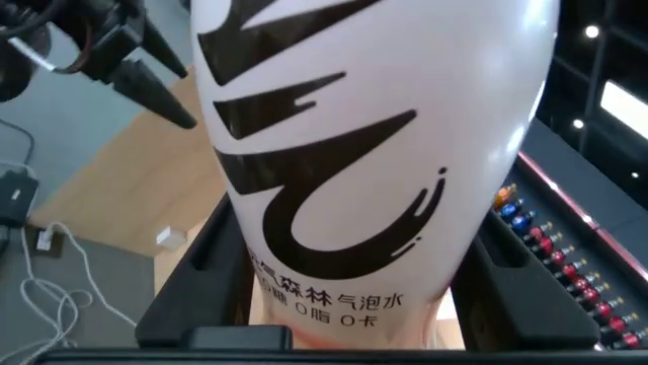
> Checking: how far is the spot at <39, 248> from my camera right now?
113.6 cm
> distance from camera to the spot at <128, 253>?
140.0 cm
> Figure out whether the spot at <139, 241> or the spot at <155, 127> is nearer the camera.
the spot at <155, 127>
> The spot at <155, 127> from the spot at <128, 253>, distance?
65.6 cm
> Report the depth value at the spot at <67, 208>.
117.3 cm
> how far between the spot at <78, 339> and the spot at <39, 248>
34.6 cm
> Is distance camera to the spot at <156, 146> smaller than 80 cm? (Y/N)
N
